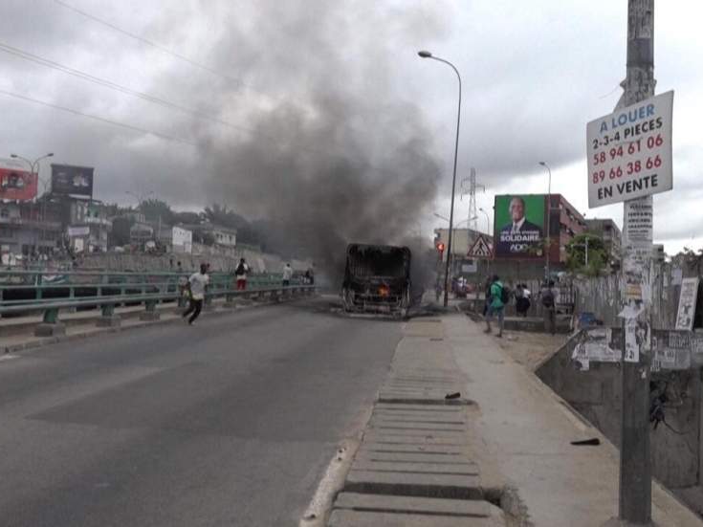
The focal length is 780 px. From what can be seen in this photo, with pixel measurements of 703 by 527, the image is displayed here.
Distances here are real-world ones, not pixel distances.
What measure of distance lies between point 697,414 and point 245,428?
6.53 meters

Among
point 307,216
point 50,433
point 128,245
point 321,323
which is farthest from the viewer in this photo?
point 128,245

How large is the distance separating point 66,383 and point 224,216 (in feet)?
129

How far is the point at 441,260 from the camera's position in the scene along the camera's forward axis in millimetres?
38549

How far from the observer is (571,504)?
5257 millimetres

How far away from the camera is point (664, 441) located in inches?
441

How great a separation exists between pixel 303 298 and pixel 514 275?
41.7 metres

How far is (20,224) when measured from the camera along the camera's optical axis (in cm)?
5839

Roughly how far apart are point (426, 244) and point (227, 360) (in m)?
25.9

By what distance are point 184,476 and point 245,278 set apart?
20.1m

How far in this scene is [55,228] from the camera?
2376 inches

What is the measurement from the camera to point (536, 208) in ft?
236

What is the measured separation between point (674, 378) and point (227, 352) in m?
7.18

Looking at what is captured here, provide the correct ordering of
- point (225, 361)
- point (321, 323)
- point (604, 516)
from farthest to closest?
point (321, 323), point (225, 361), point (604, 516)

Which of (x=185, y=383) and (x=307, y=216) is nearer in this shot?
(x=185, y=383)

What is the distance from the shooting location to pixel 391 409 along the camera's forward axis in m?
8.66

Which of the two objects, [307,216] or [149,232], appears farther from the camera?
[149,232]

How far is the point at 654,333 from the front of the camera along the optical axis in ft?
35.3

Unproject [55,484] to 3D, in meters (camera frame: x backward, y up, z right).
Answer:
(-5.38, -1.53, -2.04)

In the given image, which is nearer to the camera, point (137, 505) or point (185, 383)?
point (137, 505)

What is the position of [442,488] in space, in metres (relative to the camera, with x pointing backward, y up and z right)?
(-5.46, -1.58, 0.64)

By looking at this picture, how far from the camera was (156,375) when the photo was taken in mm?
10563

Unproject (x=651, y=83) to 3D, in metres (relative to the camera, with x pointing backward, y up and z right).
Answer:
(-4.67, 1.08, 1.81)
